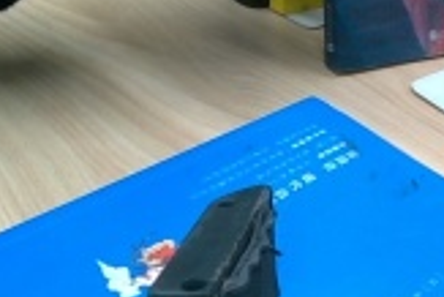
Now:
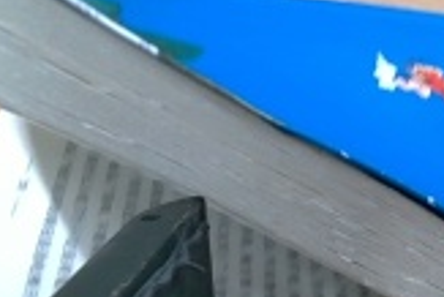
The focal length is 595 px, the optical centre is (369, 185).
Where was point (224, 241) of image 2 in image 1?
out of view
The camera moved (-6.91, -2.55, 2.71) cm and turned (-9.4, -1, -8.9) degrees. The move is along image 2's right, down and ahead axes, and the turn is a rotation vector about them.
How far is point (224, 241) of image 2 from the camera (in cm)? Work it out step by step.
Same point in image 1: out of view, so can't triangulate
Depth ~ 17.2 cm
